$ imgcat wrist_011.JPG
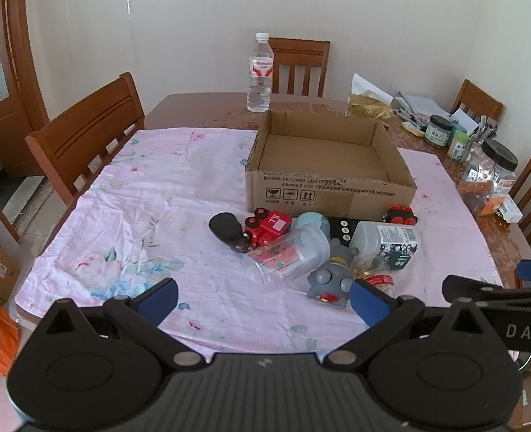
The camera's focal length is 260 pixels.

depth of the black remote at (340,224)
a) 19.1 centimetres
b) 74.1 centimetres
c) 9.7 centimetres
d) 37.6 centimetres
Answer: d) 37.6 centimetres
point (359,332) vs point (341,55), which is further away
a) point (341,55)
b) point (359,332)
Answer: a) point (341,55)
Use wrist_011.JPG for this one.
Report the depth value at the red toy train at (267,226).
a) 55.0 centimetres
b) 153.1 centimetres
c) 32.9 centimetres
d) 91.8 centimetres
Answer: c) 32.9 centimetres
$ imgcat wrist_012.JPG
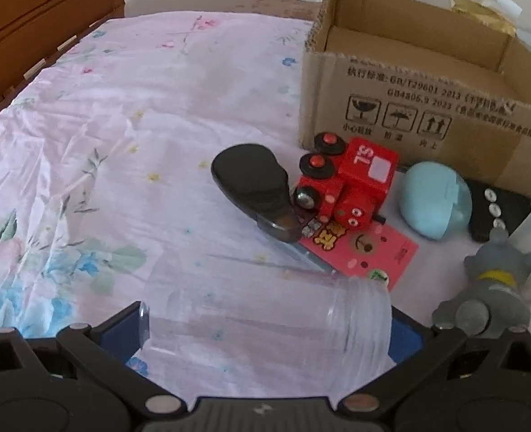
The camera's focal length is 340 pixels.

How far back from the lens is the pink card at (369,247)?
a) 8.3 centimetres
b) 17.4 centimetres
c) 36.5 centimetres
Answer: b) 17.4 centimetres
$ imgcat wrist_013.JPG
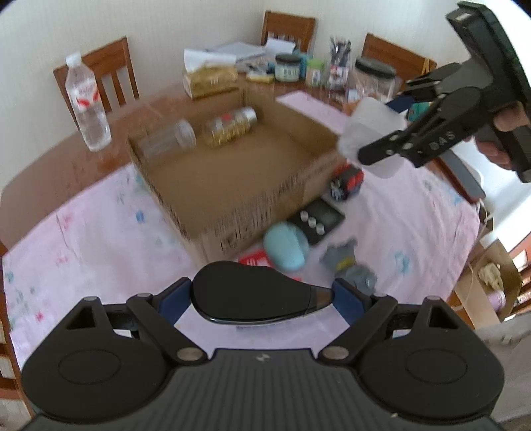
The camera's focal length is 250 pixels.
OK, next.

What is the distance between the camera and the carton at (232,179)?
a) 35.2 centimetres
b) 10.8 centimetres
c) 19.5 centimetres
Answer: a) 35.2 centimetres
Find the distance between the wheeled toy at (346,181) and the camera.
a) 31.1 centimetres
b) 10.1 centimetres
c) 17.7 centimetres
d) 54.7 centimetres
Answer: a) 31.1 centimetres
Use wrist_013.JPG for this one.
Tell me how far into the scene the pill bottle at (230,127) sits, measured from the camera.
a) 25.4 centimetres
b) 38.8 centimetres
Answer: b) 38.8 centimetres
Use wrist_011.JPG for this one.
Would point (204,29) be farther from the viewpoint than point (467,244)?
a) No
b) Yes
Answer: b) Yes
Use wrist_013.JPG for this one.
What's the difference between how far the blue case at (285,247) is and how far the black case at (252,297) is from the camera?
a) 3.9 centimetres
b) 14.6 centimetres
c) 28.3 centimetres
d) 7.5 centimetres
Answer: b) 14.6 centimetres
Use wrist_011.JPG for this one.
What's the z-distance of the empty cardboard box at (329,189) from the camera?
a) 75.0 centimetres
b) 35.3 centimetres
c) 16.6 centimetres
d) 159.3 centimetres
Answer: b) 35.3 centimetres
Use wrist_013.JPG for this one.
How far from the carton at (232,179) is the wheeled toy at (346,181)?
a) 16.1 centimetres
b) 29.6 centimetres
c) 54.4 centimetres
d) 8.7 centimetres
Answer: a) 16.1 centimetres
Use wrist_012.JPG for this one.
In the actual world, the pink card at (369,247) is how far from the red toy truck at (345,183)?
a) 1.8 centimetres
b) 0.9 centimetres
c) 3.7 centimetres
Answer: c) 3.7 centimetres
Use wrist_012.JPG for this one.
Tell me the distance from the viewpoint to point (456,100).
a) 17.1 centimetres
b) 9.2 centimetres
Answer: a) 17.1 centimetres
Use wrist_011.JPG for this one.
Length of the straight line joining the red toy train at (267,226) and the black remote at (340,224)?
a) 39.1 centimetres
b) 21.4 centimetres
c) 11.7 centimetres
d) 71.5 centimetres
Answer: c) 11.7 centimetres
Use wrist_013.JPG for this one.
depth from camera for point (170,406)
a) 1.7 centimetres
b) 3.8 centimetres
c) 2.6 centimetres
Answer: b) 3.8 centimetres
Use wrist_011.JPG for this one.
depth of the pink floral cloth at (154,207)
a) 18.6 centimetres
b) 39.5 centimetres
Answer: b) 39.5 centimetres
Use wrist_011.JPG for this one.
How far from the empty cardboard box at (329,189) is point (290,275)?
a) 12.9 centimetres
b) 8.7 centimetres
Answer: a) 12.9 centimetres
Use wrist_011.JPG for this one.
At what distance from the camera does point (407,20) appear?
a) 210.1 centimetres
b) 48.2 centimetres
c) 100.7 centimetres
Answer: c) 100.7 centimetres
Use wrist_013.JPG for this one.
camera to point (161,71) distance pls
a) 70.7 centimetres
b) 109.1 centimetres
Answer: b) 109.1 centimetres
